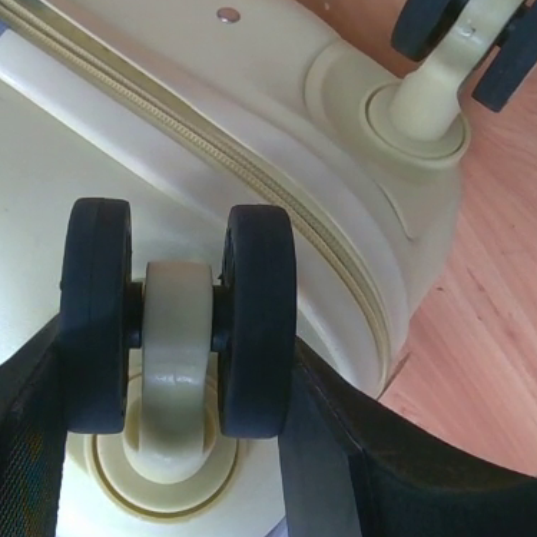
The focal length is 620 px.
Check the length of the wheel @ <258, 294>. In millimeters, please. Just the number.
47
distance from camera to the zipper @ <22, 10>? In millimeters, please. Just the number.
231
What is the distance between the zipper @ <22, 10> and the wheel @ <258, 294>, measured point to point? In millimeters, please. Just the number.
168
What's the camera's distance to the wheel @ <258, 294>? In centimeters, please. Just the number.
11.9
